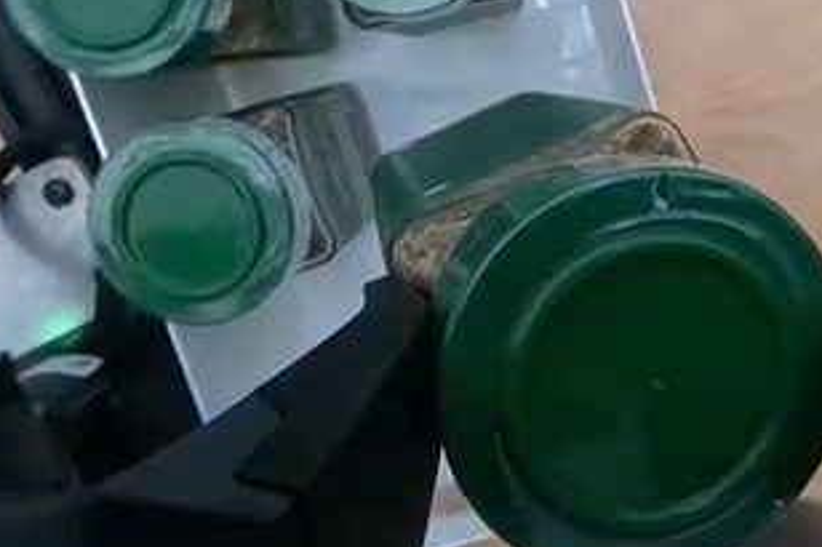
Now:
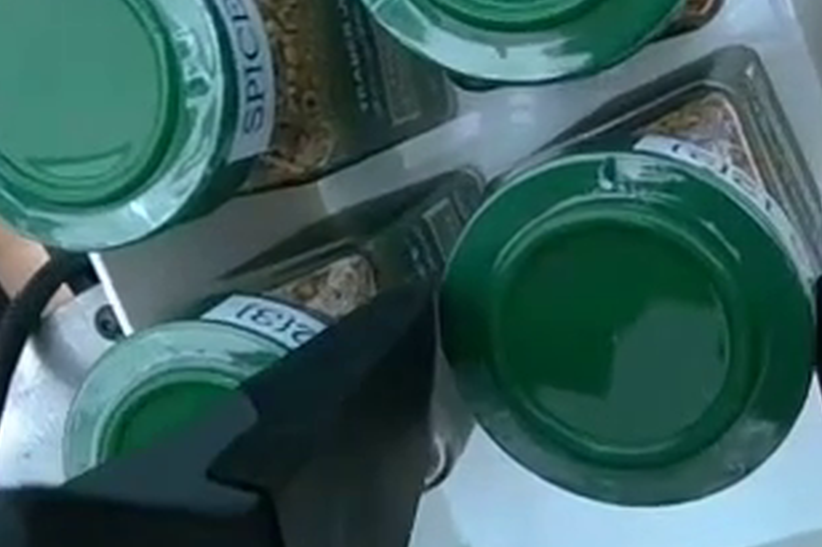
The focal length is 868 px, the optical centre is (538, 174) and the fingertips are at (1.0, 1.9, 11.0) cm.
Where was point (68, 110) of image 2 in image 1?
out of view
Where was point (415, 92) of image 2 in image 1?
[310, 15]
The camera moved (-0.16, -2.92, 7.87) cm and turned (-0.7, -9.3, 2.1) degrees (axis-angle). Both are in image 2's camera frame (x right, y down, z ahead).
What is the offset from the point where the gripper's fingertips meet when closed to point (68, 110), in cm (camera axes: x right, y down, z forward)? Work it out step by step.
In image 1: out of view, so can't triangulate
Estimated depth ~ 10.6 cm
Right of the camera = (x - centre x) * depth / focal length = (68 - 538) * 10.6 / 868 = -5.7 cm
Down from the camera = (y - centre y) * depth / focal length = (110 - 174) * 10.6 / 868 = -0.8 cm
Offset = (right, down, depth) - fingertips = (-5.7, -0.8, 10.6) - (1.0, 1.9, 11.0) = (-6.7, -2.7, -0.4) cm
If I closed now, would that point be between the fingertips? no
